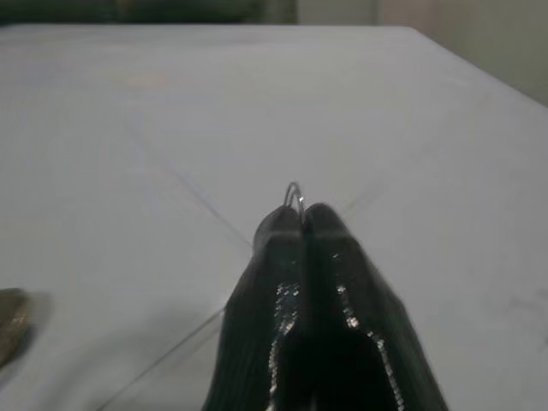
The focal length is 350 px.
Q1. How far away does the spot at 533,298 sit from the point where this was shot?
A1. From the viewpoint of this photo, the spot at 533,298 is 12.3 cm away.

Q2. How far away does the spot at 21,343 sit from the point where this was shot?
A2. From the viewpoint of this photo, the spot at 21,343 is 10.6 cm away.

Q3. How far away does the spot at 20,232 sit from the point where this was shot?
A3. From the viewpoint of this photo, the spot at 20,232 is 15.2 cm away.

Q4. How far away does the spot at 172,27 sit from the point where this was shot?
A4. From the viewpoint of this photo, the spot at 172,27 is 69.1 cm away.

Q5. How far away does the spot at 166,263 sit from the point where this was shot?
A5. From the viewpoint of this photo, the spot at 166,263 is 13.6 cm away.

